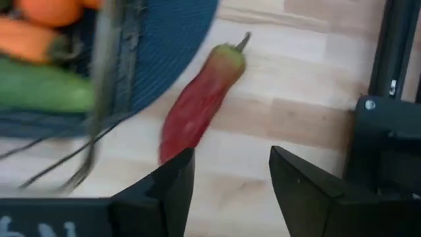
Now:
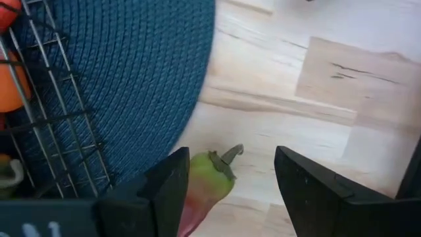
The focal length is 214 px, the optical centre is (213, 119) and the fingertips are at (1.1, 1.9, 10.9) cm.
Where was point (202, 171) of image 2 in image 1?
[223, 52]
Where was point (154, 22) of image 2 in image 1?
out of view
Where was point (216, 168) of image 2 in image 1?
[231, 52]
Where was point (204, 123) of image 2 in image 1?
[218, 33]
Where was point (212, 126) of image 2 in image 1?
[225, 35]
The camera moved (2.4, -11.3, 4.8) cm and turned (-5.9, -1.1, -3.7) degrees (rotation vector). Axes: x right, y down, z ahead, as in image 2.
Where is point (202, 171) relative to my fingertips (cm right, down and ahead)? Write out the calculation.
Same point in image 1: (223, 52)
Lens distortion: small
With the camera's turn undone = (223, 52) rotated by (5.9, 1.1, 3.7) degrees = (233, 28)
Parallax in y = 28 − 171 = -143 px
Pixels from centre = 28 − 119 = -91 px
Depth = (focal length × move down − pixels from centre × move ahead) ÷ parallax = (214 × (-11.3) − (-91) × 4.8) ÷ (-143) = (-2418.2 − (-436.8)) ÷ (-143) = -1981.4 ÷ (-143) = 13.9 cm
Right of the camera = (x − centre x) × depth ÷ focal length = (202 − 213) × 13.9 ÷ 214 = -0.7 cm
Down from the camera = (y − centre y) × depth ÷ focal length = (171 − 119) × 13.9 ÷ 214 = 3.4 cm
Offset = (right, down, depth) − fingertips = (-0.7, 3.4, 13.9) − (1.1, 1.9, 10.9) = (-1.8, 1.5, 3.0) cm
Would the fingertips close on that exact spot? no
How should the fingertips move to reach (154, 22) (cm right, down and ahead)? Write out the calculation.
Same point in image 1: out of view, so can't triangulate
Estimated depth ≈ 14.7 cm
Right of the camera = (x − centre x) × depth ÷ focal length = (154 − 213) × 14.7 ÷ 214 = -4.1 cm
Down from the camera = (y − centre y) × depth ÷ focal length = (22 − 119) × 14.7 ÷ 214 = -6.7 cm
Offset = (right, down, depth) − fingertips = (-4.1, -6.7, 14.7) − (1.1, 1.9, 10.9) = (-5.2, -8.6, 3.8) cm
Would the fingertips close on that exact spot? no
